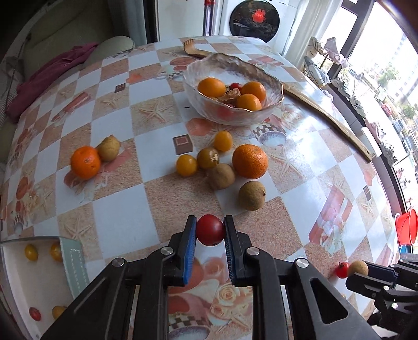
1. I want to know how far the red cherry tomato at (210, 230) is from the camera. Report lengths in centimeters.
11.0 cm.
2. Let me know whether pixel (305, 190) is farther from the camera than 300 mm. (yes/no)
No.
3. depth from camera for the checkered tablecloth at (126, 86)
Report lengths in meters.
0.217 m.
